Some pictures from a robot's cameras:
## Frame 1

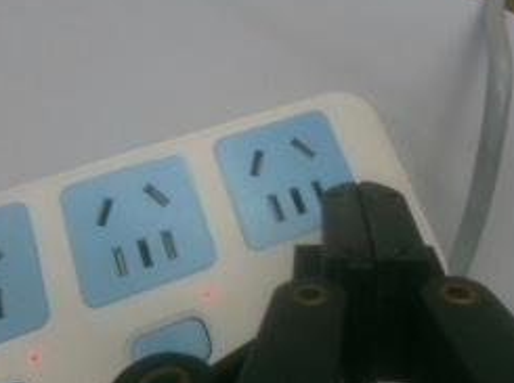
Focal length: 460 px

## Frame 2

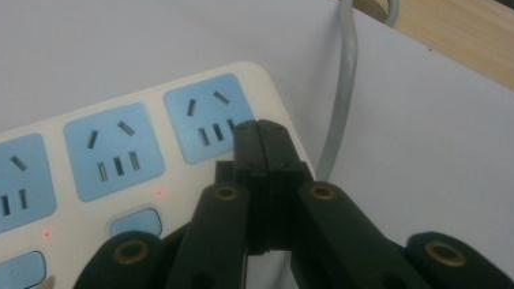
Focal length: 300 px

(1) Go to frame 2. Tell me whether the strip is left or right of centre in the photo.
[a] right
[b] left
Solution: b
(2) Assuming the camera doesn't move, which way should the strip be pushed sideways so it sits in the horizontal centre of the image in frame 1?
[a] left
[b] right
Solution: b
